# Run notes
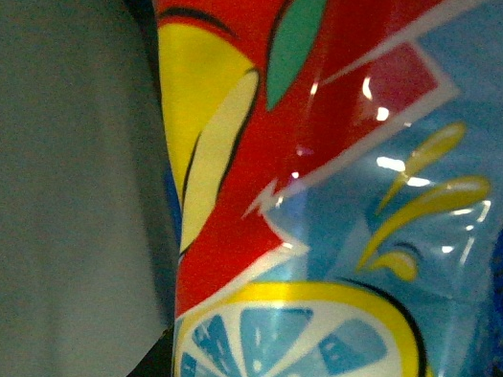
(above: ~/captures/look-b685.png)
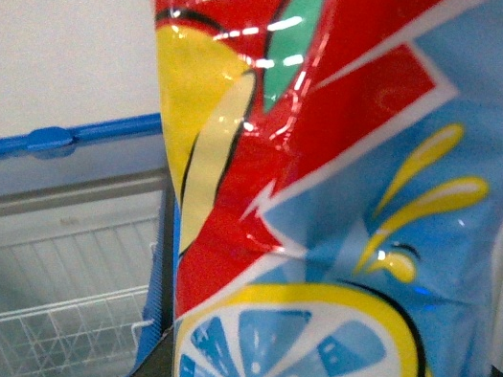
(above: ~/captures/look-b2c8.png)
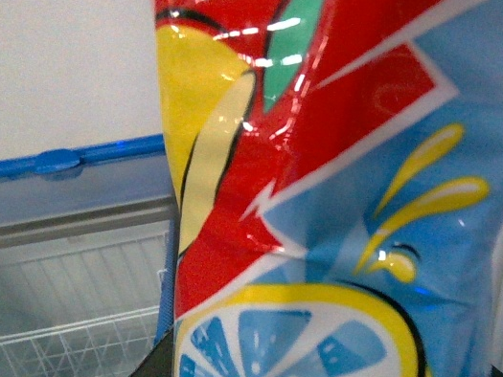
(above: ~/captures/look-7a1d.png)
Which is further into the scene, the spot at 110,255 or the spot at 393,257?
spot at 110,255
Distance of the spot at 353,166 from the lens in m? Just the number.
0.060
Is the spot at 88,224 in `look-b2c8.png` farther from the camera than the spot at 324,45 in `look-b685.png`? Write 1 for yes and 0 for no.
1
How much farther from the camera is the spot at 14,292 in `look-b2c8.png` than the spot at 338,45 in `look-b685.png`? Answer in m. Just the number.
0.731
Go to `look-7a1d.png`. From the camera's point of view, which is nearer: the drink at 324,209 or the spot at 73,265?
drink at 324,209
